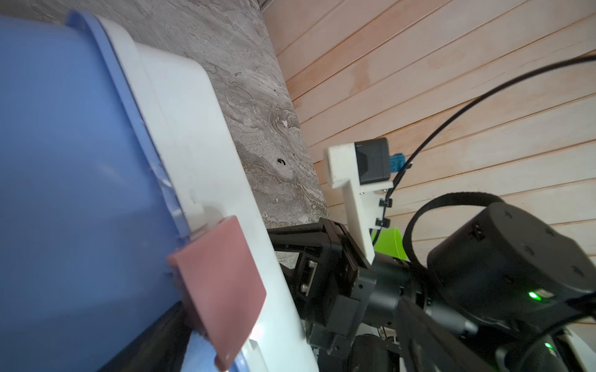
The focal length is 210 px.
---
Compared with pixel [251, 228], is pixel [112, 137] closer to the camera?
Yes
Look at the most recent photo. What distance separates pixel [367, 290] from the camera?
Its depth is about 13.6 centimetres.
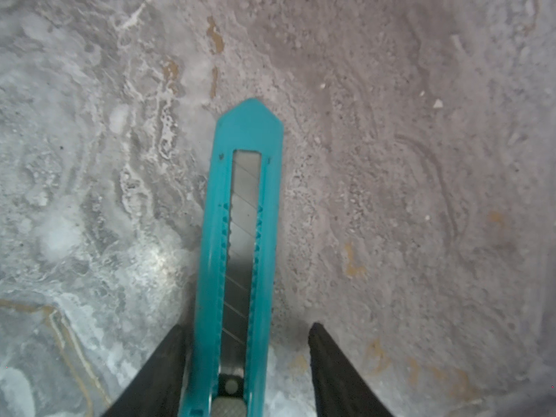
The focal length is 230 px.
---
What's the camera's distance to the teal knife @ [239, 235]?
Close to 9.0 centimetres.
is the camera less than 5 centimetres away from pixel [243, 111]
No
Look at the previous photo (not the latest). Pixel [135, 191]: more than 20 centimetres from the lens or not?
No
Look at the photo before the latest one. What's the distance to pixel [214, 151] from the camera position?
About 13.2 centimetres from the camera.
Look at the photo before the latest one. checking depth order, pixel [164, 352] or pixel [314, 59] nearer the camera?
It's pixel [164, 352].
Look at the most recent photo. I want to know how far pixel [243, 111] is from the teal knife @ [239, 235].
I'd say 4.4 centimetres.
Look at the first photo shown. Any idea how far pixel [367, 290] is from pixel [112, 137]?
Just about 15.7 centimetres.
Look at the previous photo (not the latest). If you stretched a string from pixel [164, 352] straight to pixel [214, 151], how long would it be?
Estimated: 9.6 centimetres.
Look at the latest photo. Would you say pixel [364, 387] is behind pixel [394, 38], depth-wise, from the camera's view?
No
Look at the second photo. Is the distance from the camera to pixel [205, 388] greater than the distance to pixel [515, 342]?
No
